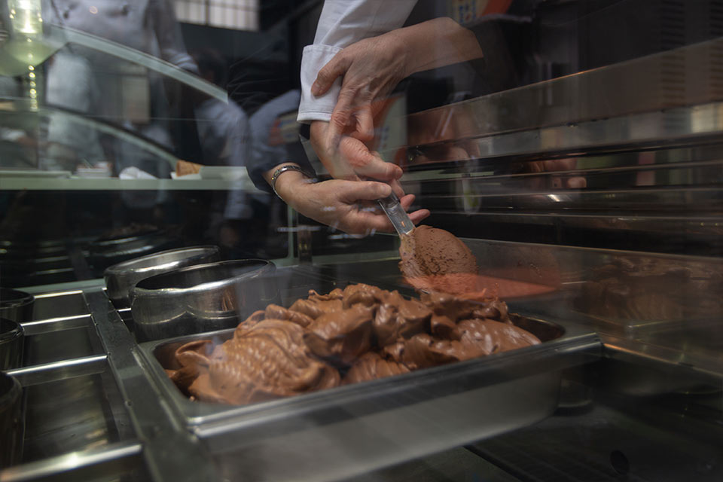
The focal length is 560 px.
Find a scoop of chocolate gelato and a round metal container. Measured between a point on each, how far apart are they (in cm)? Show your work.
Scoop of chocolate gelato: pixel (434, 254), depth ~ 65.9 cm
Round metal container: pixel (201, 298), depth ~ 63.5 cm
Difference across the image ~ 27.1 cm
Depth difference = 65.9 - 63.5 = 2.4 cm
Total distance = sqrt(difference across the image**2 + depth difference**2) = sqrt(27.1**2 + 2.4**2) = 27.2 cm
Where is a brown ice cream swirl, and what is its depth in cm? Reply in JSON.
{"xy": [341, 344], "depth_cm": 51.4}
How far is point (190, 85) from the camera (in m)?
0.653
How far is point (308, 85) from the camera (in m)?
0.610
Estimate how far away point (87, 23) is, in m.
0.627
